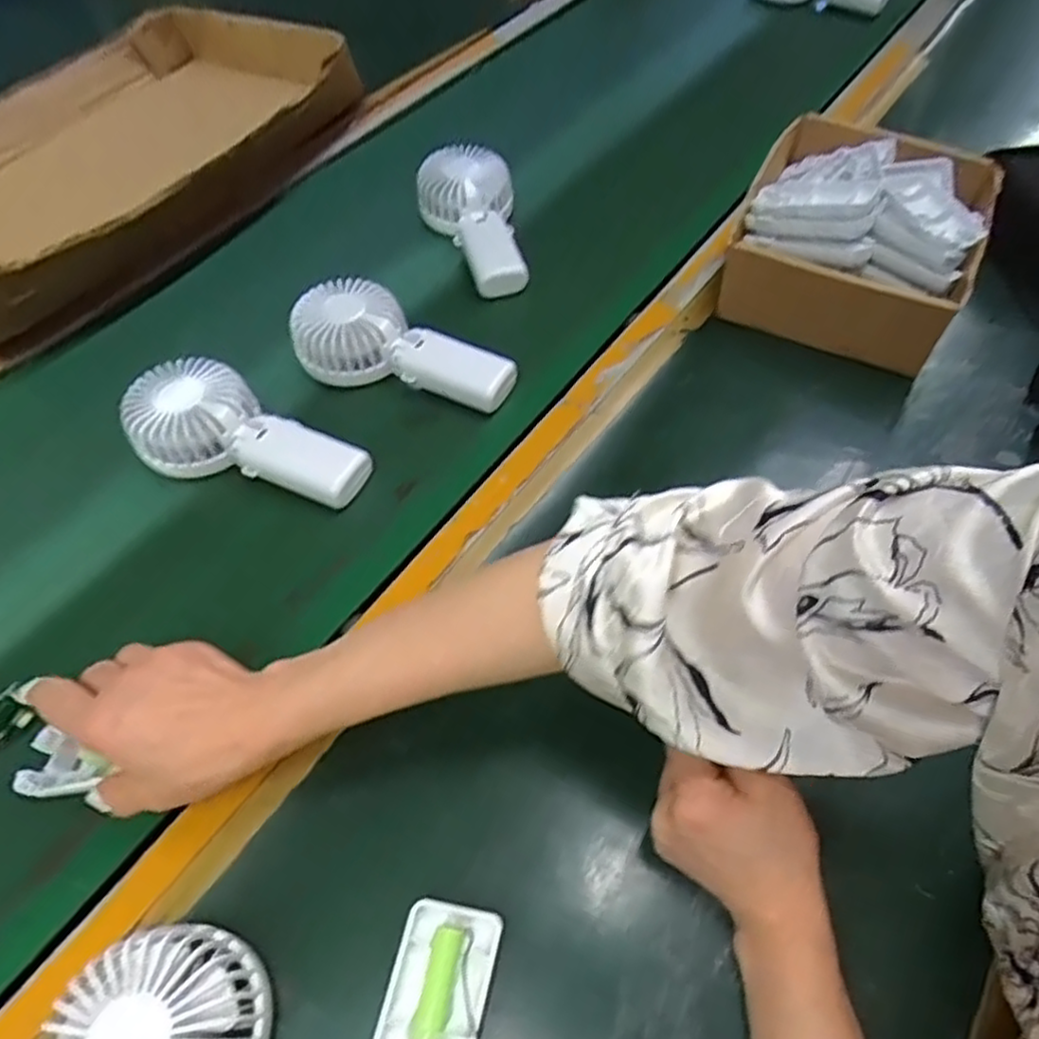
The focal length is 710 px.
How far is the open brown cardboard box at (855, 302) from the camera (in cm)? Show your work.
Opposite edges: (746, 196), (979, 267)
Real size ~ 20.8 cm
Apparent size = sqrt((979 - 746)**2 + (267 - 196)**2) = 244 px
Depth = focal length * real size / apparent size = 710 * 20.8 / 244 = 60.5 cm
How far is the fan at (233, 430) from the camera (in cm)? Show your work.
Opposite edges: (119, 407), (369, 455)
Real size ~ 18.3 cm
Apparent size = sqrt((369 - 119)**2 + (455 - 407)**2) = 255 px
Depth = focal length * real size / apparent size = 710 * 18.3 / 255 = 51.0 cm
